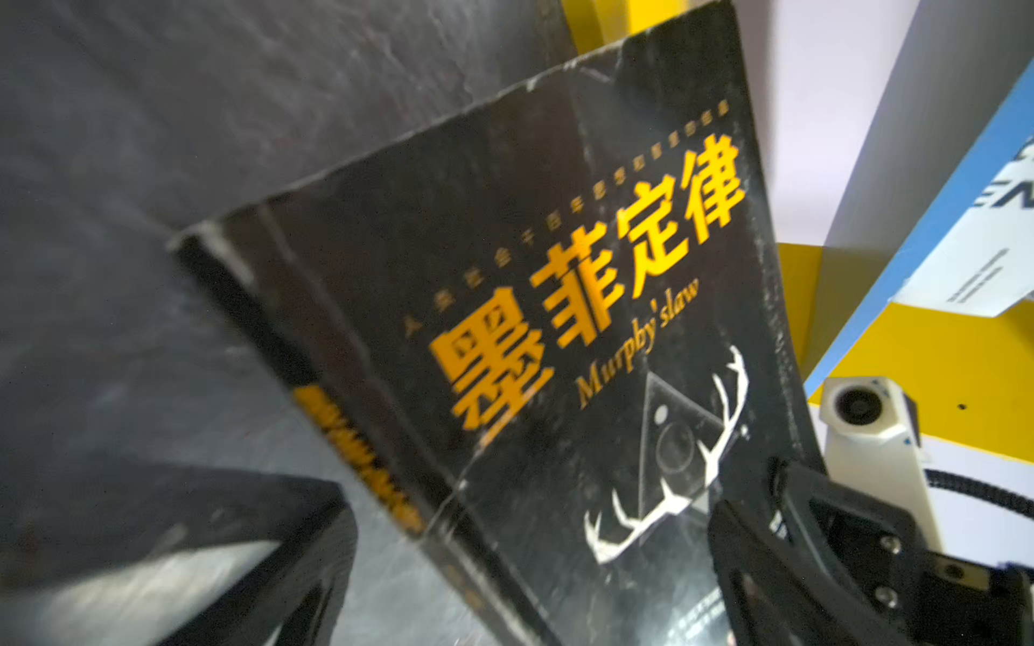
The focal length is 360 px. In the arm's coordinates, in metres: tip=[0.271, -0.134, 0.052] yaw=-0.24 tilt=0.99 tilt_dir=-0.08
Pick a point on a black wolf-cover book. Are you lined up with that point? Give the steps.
Black wolf-cover book: at (511, 290)
Where the gripper would land if lowered straight down: (520, 528)
Error right in the image: about 0.005 m (measured in the arm's xy plane; from this camera angle, the point appears left of the landing spot)
Error up in the image: about 0.058 m
Image right, in the arm's axes = (cos(yaw), sin(yaw)) = (cos(-0.24), sin(-0.24)) = (0.971, -0.238)
Image up, in the arm's axes = (-sin(yaw), cos(yaw)) = (0.238, 0.971)
Move = error right * image right + error up * image up = 0.005 * (0.971, -0.238) + 0.058 * (0.238, 0.971) = (0.019, 0.055) m
Target = tip + move = (0.271, -0.134) + (0.019, 0.055) = (0.290, -0.079) m
Length of the move = sqrt(0.019^2 + 0.055^2) = 0.058 m
Lined up (within 0.02 m)? 0.058 >= 0.02, so no
